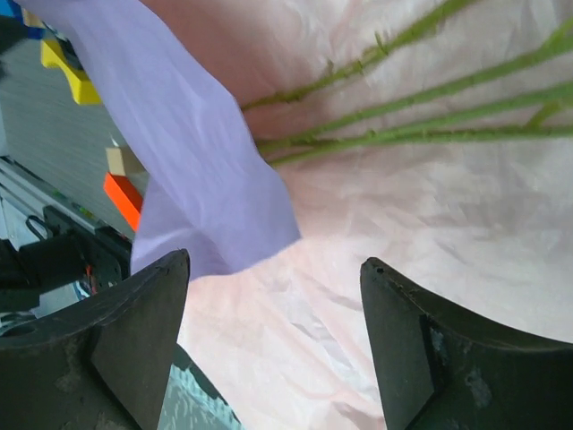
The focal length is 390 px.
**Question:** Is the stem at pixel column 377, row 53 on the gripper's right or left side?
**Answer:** right

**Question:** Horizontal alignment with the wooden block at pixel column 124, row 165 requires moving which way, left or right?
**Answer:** left

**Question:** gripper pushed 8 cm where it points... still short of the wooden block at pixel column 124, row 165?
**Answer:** yes

